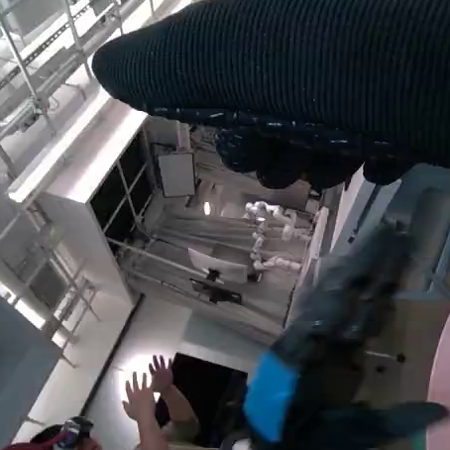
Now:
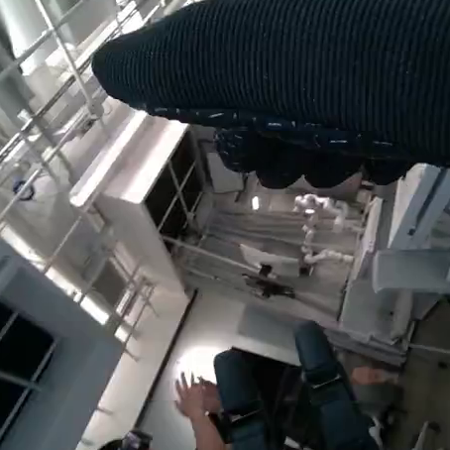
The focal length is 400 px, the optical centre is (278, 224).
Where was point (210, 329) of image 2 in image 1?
[154, 335]
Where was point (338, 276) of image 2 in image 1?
[285, 283]
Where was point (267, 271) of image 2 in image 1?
[214, 276]
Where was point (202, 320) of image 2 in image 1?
[147, 326]
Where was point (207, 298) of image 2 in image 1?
[153, 304]
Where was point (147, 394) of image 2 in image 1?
[84, 403]
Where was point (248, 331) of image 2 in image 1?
[193, 337]
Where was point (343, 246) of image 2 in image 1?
[291, 254]
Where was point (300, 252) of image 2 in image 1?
[249, 258]
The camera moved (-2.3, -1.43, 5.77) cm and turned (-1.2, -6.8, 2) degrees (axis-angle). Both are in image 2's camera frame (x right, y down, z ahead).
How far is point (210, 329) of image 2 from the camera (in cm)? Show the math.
In image 1: (154, 335)
Lens distortion: small
Without the rotation = (154, 335) rotated by (1.2, 6.8, -2) degrees = (209, 326)
Disparity in y = 326 - 329 = -3 px, too small to triangulate
Depth by eye ≈ 431.7 cm
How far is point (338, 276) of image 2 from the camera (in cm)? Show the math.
In image 1: (285, 283)
Lens distortion: small
Without the rotation = (285, 283) rotated by (1.2, 6.8, -2) degrees = (335, 274)
Disparity in x = 335 - 338 = -3 px, too small to triangulate
Depth by eye ≈ 421.8 cm
